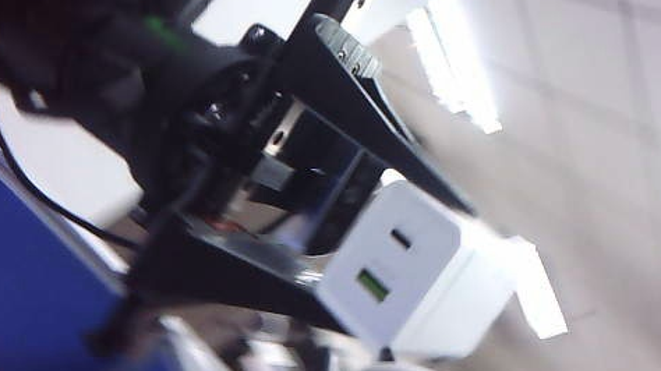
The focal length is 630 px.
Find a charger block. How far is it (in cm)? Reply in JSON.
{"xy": [432, 301], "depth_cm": 18.7}
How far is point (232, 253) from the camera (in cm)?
21.0
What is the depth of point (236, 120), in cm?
23.3
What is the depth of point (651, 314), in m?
2.992
